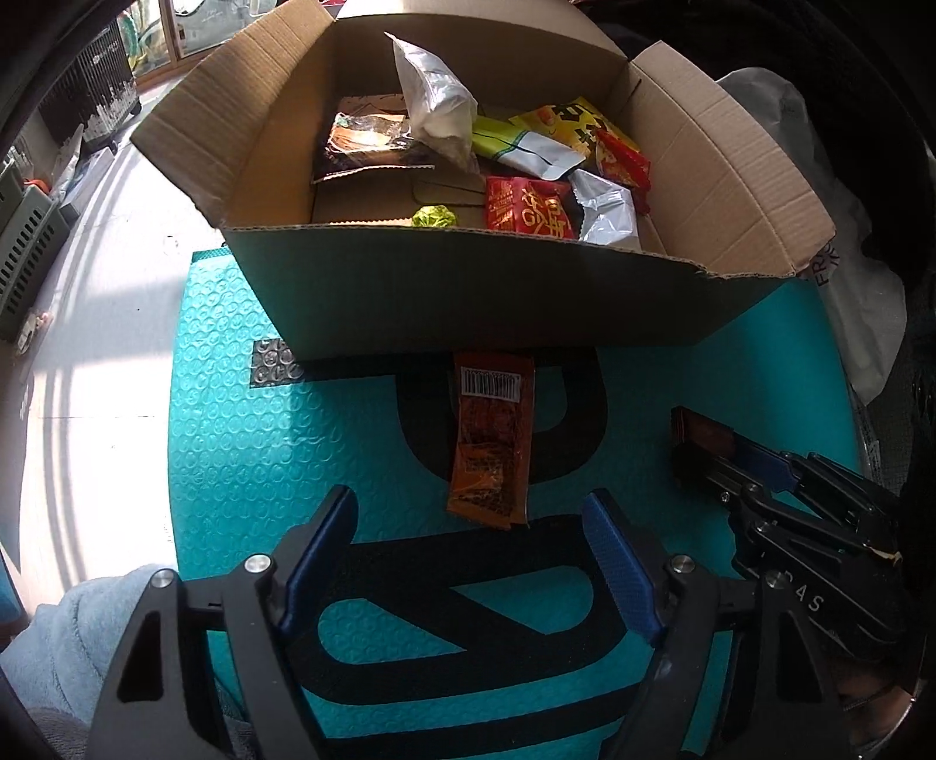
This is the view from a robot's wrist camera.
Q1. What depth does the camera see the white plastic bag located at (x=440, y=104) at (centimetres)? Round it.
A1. 14

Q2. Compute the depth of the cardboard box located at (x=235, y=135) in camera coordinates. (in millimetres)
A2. 69

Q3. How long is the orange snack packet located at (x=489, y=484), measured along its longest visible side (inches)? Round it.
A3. 3

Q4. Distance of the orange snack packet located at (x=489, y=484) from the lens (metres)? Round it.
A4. 0.14

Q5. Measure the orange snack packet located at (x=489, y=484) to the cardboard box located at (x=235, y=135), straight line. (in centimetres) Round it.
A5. 16

